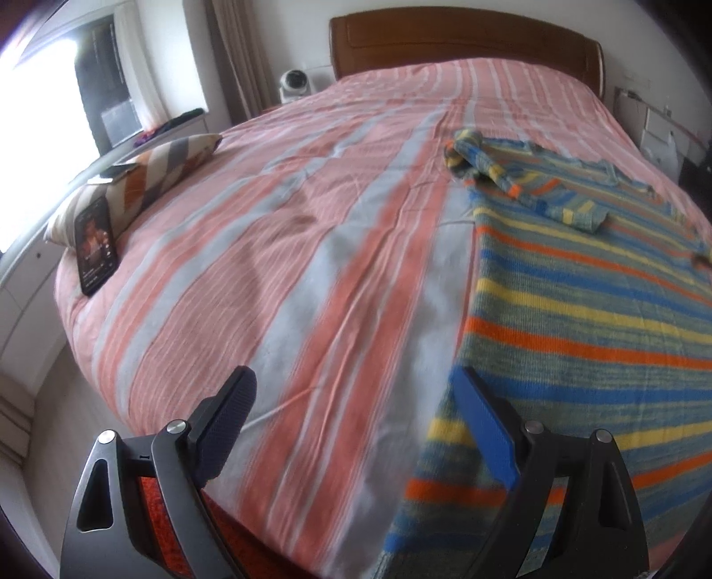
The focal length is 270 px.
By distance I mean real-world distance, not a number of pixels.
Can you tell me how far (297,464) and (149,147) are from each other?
6.852 ft

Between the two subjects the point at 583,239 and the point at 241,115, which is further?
the point at 241,115

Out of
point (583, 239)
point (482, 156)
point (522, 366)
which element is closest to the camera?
point (522, 366)

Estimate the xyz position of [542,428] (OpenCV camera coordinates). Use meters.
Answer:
(0.060, 0.042, 0.063)

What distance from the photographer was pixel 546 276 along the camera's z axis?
14.5cm

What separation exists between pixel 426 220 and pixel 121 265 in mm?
331

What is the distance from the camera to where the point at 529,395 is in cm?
10.4

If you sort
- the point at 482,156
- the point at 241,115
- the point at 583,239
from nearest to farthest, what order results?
the point at 583,239 → the point at 482,156 → the point at 241,115

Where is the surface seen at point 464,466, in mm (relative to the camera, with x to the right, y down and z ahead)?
(46, 72, 92)

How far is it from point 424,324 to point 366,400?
50 millimetres

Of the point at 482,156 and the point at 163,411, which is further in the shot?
the point at 482,156

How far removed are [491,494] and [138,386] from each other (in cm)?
20.3

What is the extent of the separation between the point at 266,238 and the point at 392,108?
553 millimetres

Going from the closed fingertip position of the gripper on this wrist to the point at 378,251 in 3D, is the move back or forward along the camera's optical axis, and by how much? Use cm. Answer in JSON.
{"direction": "forward", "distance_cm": 5.1}

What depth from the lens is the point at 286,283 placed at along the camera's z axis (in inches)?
6.78

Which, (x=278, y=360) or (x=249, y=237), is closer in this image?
(x=278, y=360)

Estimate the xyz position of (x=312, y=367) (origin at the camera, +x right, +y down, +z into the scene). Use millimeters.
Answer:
(-20, 36, 132)

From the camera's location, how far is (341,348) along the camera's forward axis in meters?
0.137

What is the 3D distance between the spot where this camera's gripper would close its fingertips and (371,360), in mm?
9

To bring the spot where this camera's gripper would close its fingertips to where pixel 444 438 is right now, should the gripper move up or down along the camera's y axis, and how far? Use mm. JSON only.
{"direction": "down", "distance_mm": 27}

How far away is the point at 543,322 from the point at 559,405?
4.9 cm

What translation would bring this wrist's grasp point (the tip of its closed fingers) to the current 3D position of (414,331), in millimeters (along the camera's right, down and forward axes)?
(31, -16, 8)

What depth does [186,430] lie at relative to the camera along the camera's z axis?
0.064 metres

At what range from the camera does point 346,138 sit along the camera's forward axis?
384 millimetres

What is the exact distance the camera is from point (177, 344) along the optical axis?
14.7 cm

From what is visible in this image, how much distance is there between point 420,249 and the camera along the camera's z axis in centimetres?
17.7

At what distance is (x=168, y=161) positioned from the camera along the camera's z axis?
1.197 feet
